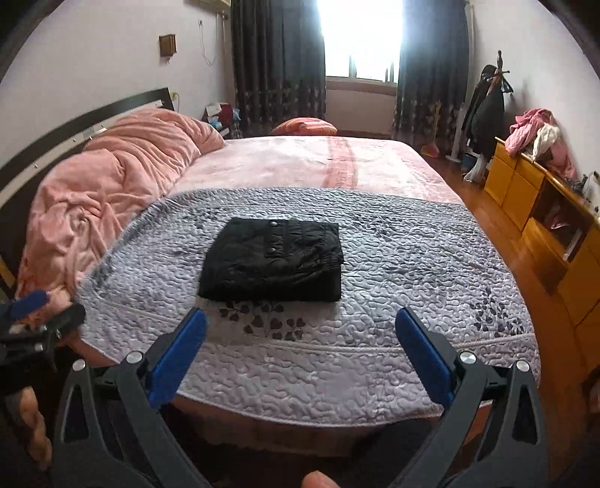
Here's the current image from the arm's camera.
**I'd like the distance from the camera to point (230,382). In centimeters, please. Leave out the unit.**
36.9

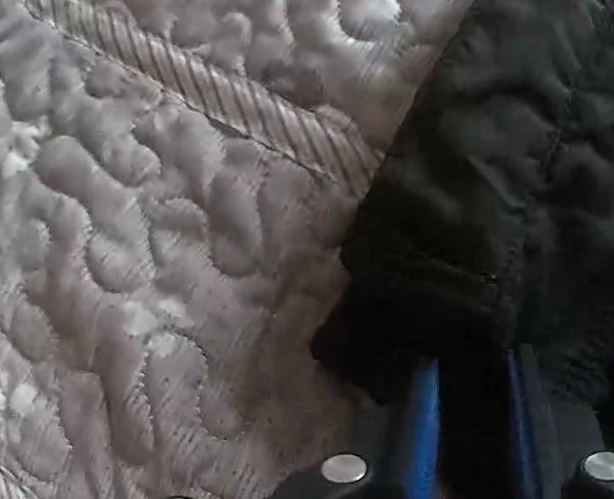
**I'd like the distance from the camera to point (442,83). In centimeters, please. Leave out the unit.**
12.4

